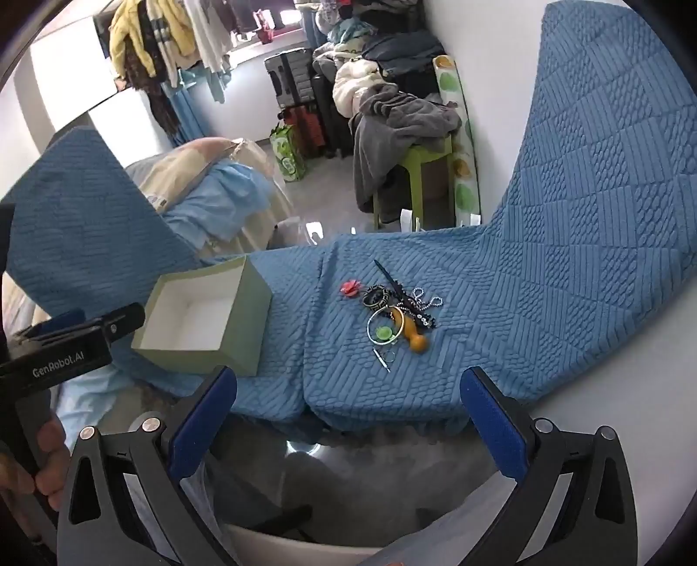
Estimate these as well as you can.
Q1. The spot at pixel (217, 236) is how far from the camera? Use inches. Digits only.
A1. 28.5

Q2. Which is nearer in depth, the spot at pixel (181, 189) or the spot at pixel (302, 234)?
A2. spot at pixel (181, 189)

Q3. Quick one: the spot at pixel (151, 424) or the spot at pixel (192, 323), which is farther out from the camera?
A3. spot at pixel (192, 323)

